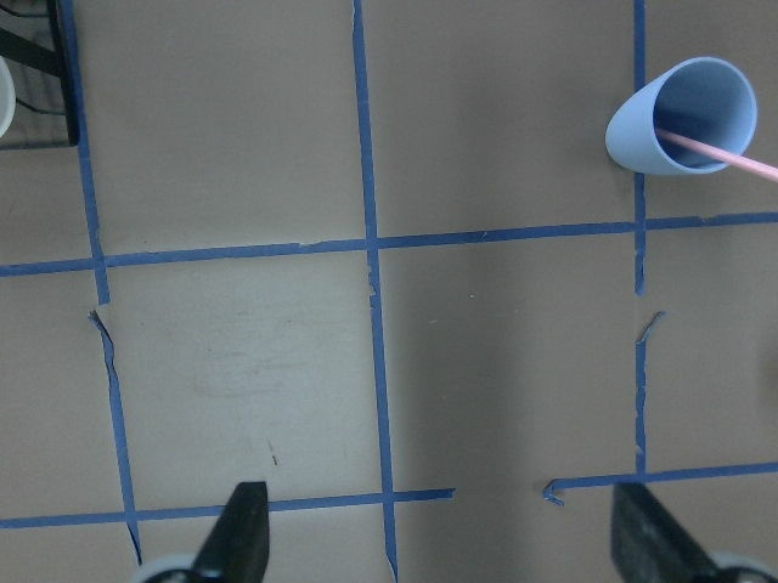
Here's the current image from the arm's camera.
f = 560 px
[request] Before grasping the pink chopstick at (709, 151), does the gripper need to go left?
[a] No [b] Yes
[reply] a
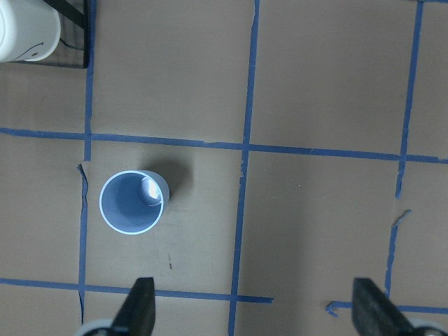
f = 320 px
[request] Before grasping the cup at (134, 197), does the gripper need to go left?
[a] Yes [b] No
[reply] a
